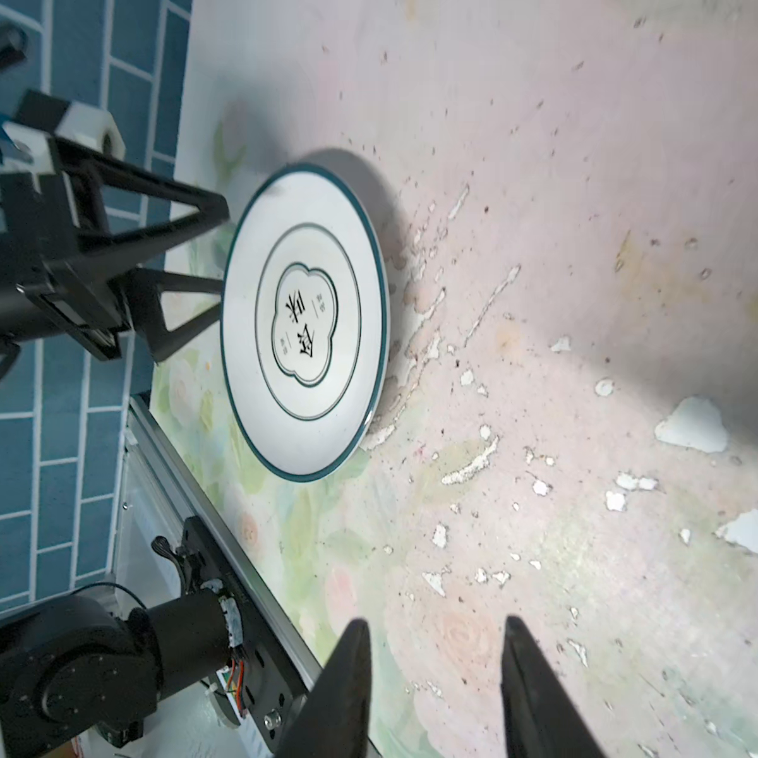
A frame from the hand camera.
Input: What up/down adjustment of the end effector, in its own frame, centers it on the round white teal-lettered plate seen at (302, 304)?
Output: 1.0 cm up.
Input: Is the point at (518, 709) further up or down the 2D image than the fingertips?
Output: Down.
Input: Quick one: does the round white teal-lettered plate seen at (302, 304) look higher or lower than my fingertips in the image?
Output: Higher.
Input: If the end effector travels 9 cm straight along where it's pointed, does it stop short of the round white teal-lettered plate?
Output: Yes.
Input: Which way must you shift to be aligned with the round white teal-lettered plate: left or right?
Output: Left.
